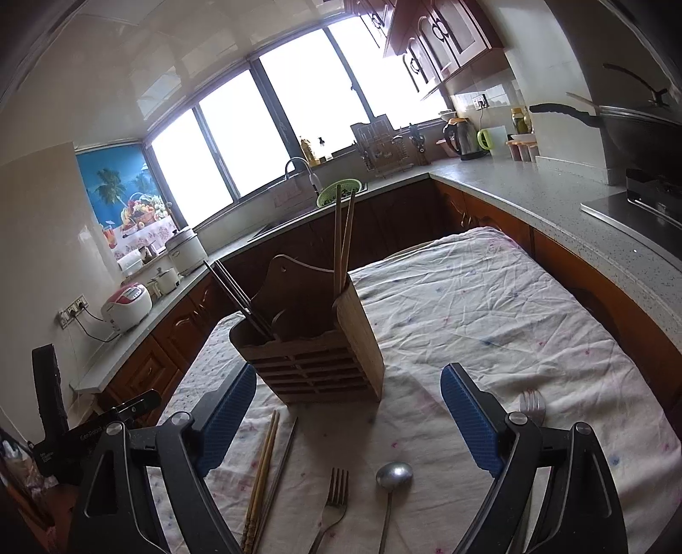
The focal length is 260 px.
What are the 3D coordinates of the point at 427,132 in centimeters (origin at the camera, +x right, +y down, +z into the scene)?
(54.7, -108.5, 148.0)

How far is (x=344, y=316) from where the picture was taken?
0.247 metres

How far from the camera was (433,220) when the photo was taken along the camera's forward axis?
4.348 feet

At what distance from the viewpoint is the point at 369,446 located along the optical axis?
9.54 inches

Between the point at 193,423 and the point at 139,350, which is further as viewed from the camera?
the point at 139,350

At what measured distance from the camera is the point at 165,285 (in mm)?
1347

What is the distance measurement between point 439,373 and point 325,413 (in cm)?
14.9

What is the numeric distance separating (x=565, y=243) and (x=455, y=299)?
228 mm

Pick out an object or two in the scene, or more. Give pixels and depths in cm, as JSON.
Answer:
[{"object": "fork", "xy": [334, 503], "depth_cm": 19.4}, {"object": "spoon", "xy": [392, 476], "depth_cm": 19.9}, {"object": "wooden holder", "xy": [312, 340], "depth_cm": 25.5}]

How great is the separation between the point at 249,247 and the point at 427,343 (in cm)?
138.9

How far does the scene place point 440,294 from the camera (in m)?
0.416

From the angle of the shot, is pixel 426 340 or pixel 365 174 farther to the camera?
pixel 365 174

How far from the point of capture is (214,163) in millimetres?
1919

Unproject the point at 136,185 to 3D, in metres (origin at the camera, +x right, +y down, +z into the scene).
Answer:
(-1.872, -0.953, 1.629)

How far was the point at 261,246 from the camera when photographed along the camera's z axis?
148.4cm

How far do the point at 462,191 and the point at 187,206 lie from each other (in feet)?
7.866

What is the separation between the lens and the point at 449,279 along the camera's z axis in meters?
0.441

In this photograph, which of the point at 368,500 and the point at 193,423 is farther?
the point at 368,500
